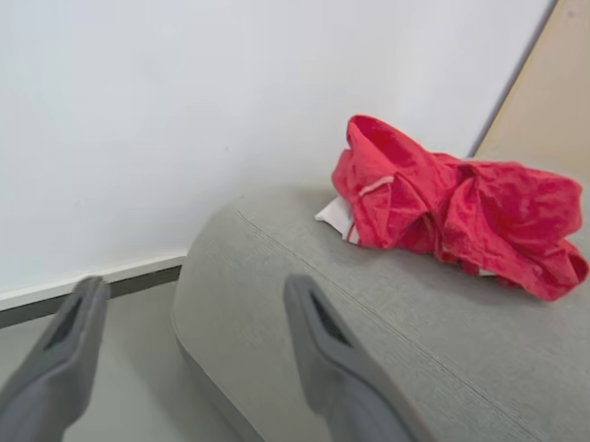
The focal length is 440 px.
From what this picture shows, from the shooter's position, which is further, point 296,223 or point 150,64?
point 150,64

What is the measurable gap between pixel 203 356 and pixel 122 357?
0.639 feet

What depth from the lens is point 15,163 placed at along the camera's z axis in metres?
0.527

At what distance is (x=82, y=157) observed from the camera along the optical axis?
605 millimetres

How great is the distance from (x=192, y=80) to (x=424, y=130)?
2.864 feet

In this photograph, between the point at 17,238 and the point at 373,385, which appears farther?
the point at 17,238

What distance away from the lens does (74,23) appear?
1.678 feet

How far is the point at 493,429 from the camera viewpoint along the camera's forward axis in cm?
39.1

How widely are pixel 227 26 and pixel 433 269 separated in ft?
1.552

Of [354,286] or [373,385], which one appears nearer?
[373,385]

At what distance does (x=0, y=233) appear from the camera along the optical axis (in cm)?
55.5

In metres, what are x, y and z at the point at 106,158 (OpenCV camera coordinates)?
(-0.287, -0.099, 0.635)

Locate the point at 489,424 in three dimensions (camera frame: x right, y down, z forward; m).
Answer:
(0.160, 0.171, 0.394)

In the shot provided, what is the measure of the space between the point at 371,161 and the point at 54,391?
45.9cm

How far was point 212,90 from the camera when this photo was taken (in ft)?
2.409

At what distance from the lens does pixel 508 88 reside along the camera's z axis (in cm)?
167.9

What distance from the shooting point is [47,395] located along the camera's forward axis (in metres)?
0.066

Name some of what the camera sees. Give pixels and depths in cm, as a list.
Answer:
- clothing [455,208]: 47.6 cm
